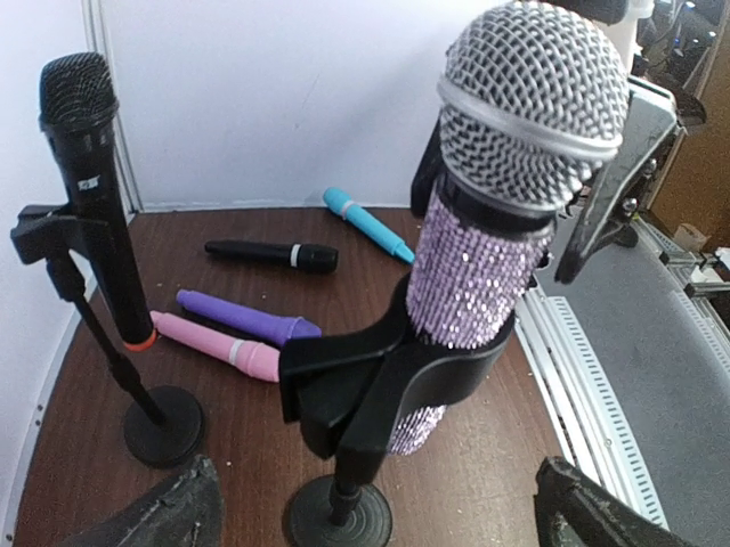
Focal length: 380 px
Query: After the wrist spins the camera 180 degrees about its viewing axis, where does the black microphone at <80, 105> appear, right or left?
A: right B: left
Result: A
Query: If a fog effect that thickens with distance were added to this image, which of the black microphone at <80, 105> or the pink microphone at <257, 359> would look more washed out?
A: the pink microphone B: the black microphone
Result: A
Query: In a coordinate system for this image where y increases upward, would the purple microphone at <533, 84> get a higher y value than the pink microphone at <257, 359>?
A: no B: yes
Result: B
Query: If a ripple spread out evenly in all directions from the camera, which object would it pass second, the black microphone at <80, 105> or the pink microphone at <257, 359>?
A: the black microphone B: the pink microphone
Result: B
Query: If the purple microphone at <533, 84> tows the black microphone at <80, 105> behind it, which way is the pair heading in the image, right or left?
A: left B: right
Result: B
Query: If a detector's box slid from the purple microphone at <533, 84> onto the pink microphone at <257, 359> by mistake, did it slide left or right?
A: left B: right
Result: A
